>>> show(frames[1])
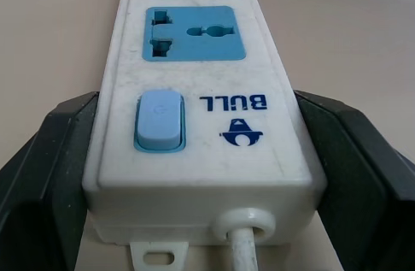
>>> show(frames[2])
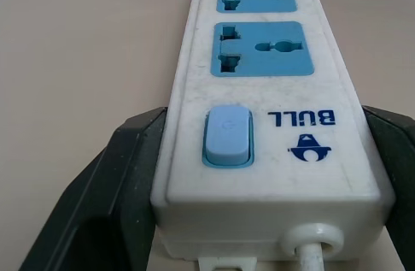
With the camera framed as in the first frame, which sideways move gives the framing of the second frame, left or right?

left

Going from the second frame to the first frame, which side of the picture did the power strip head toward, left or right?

left

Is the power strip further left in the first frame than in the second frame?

yes

